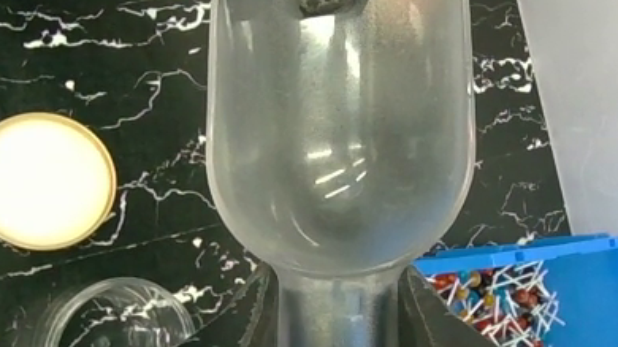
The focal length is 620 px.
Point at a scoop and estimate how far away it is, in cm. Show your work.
Pixel: (343, 113)
Endpoints: (221, 215), (455, 215)
Apparent size = 455 - 221 = 234 px
Physical size ≈ 5.2 cm
Distance = focal length × physical size / apparent size = 620 × 5.2 / 234 = 13.8 cm
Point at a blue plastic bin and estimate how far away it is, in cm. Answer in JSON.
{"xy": [599, 343], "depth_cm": 60.2}
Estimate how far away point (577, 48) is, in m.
0.669
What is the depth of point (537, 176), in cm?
69.3
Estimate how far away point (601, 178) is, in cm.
67.8
